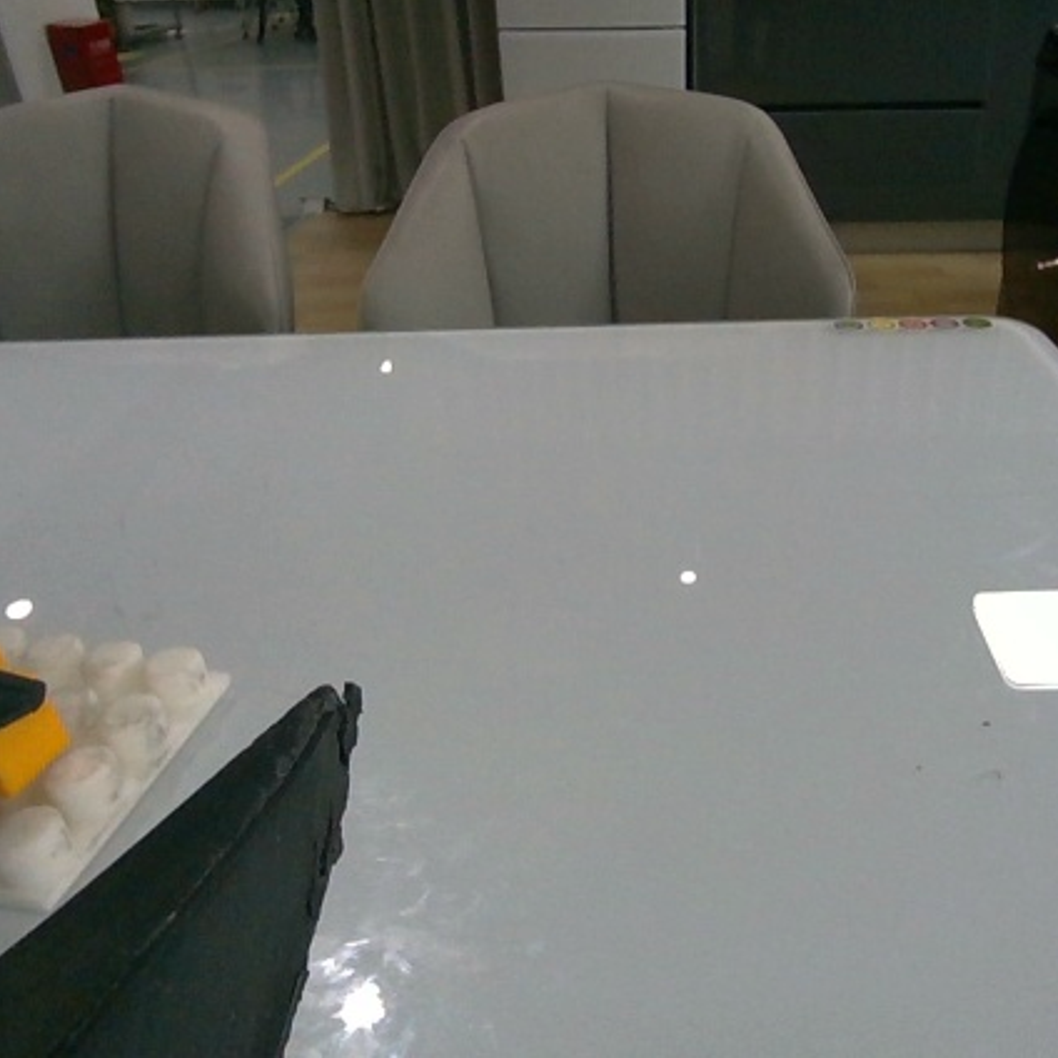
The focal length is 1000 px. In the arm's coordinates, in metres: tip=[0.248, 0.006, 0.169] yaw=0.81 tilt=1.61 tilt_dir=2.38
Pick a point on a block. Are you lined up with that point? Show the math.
Block: at (3, 749)
Going straight down, the gripper lands: below the picture
Gap right in the picture ≈ -0.257 m
Gap up in the picture ≈ 0.207 m
Picture right, in the arm's axes = (cos(yaw), sin(yaw)) = (cos(0.81), sin(0.81)) = (0.689, 0.724)
Picture up, in the arm's axes = (-sin(yaw), cos(yaw)) = (-0.724, 0.689)
Move = gap right × picture right + gap up × picture up = -0.257 × (0.689, 0.724) + 0.207 × (-0.724, 0.689) = (-0.327, -0.043) m
New position = tip + move = (0.248, 0.006) + (-0.327, -0.043) = (-0.079, -0.037) m
Distance to move = √((-0.327)² + (-0.043)²) = 0.330 m
Lined up (within 0.02 m)? 0.330 ≥ 0.02, so no
